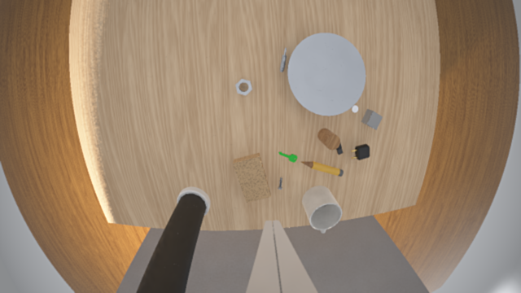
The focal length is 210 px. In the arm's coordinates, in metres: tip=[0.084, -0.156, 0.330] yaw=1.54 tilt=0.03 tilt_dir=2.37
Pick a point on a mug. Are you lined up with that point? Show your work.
Mug: at (323, 213)
Where the gripper would land: (257, 120)
Error right in the image ≈ 0.178 m
Error up in the image ≈ -0.255 m
Image right, in the arm's axes = (cos(yaw), sin(yaw)) = (cos(1.54), sin(1.54)) = (0.031, 1.000)
Image up, in the arm's axes = (-sin(yaw), cos(yaw)) = (-1.000, 0.031)
Move = error right × image right + error up × image up = 0.178 × (0.031, 1.000) + (-0.255) × (-1.000, 0.031) = (0.261, 0.170) m
Goal = tip + move = (0.084, -0.156) + (0.261, 0.170) = (0.345, 0.014) m
Length of the move = √(0.261² + 0.170²) = 0.311 m
Lined up (within 0.02 m)? 0.311 ≥ 0.02, so no
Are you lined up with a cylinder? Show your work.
Cylinder: at (329, 138)
Where the gripper would land: (257, 120)
Error right in the image ≈ 0.151 m
Error up in the image ≈ -0.029 m
Image right, in the arm's axes = (cos(yaw), sin(yaw)) = (cos(1.54), sin(1.54)) = (0.031, 1.000)
Image up, in the arm's axes = (-sin(yaw), cos(yaw)) = (-1.000, 0.031)
Move = error right × image right + error up × image up = 0.151 × (0.031, 1.000) + (-0.029) × (-1.000, 0.031) = (0.034, 0.150) m
Goal = tip + move = (0.084, -0.156) + (0.034, 0.150) = (0.118, -0.006) m
Length of the move = √(0.034² + 0.150²) = 0.154 m
Lined up (within 0.02 m)? 0.154 ≥ 0.02, so no
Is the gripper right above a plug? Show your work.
Plug: at (283, 61)
Where the gripper would land: (257, 120)
Error right in the image ≈ 0.058 m
Error up in the image ≈ 0.131 m
Image right, in the arm's axes = (cos(yaw), sin(yaw)) = (cos(1.54), sin(1.54)) = (0.031, 1.000)
Image up, in the arm's axes = (-sin(yaw), cos(yaw)) = (-1.000, 0.031)
Move = error right × image right + error up × image up = 0.058 × (0.031, 1.000) + 0.131 × (-1.000, 0.031) = (-0.129, 0.062) m
Goal = tip + move = (0.084, -0.156) + (-0.129, 0.062) = (-0.045, -0.094) m
Length of the move = √((-0.129)² + 0.062²) = 0.143 m
Lined up (within 0.02 m)? 0.143 ≥ 0.02, so no
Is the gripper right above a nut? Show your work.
Nut: at (243, 92)
Where the gripper would land: (257, 120)
Error right in the image ≈ -0.028 m
Error up in the image ≈ 0.064 m
Image right, in the arm's axes = (cos(yaw), sin(yaw)) = (cos(1.54), sin(1.54)) = (0.031, 1.000)
Image up, in the arm's axes = (-sin(yaw), cos(yaw)) = (-1.000, 0.031)
Move = error right × image right + error up × image up = -0.028 × (0.031, 1.000) + 0.064 × (-1.000, 0.031) = (-0.065, -0.026) m
Goal = tip + move = (0.084, -0.156) + (-0.065, -0.026) = (0.019, -0.182) m
Length of the move = √((-0.065)² + (-0.026)²) = 0.070 m
Lined up (within 0.02 m)? 0.070 ≥ 0.02, so no
